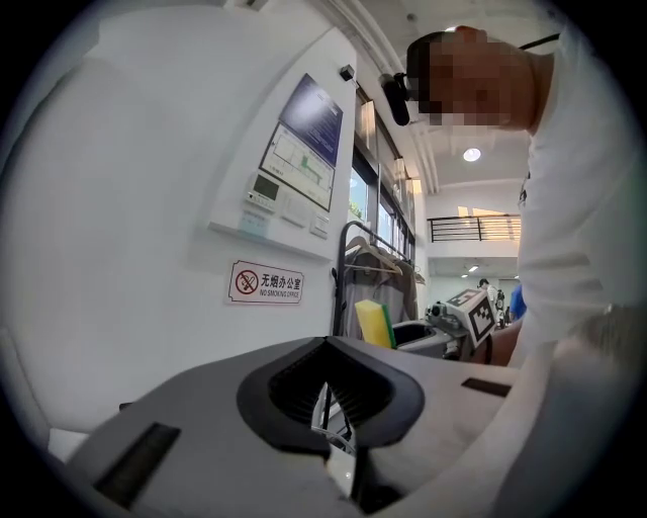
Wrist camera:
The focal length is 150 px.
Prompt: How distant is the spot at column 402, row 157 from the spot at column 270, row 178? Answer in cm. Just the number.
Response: 452.2

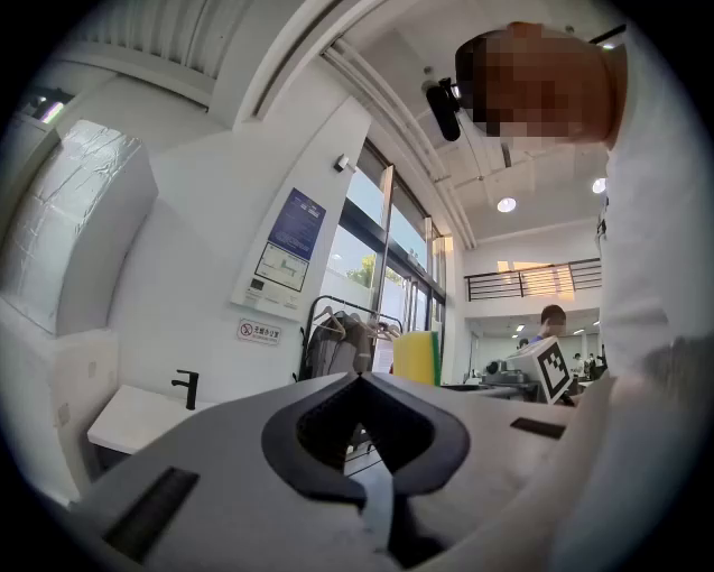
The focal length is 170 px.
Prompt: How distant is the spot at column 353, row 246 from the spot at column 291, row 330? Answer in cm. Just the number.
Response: 136.0

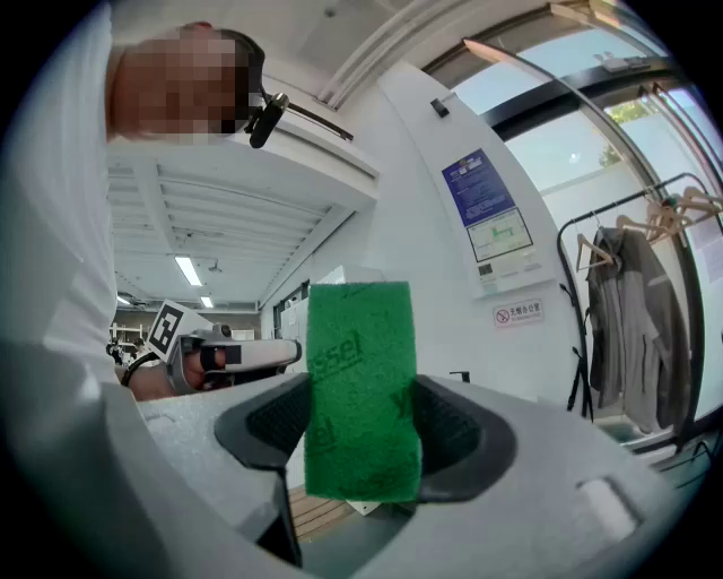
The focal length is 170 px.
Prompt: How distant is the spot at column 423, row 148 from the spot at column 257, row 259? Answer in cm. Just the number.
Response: 293.5

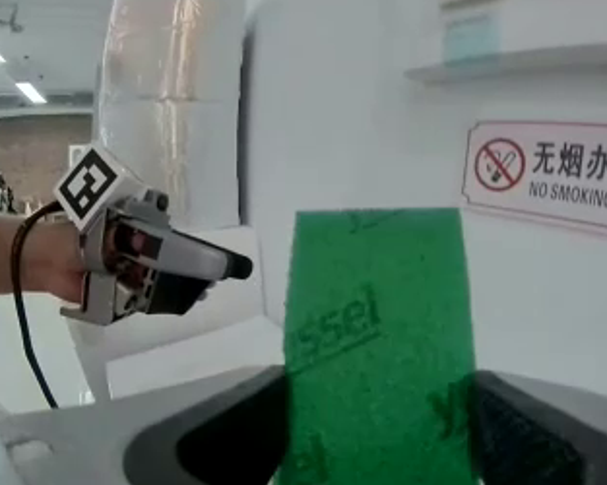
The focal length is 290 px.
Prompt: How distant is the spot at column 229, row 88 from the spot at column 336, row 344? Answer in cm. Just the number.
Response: 87.8

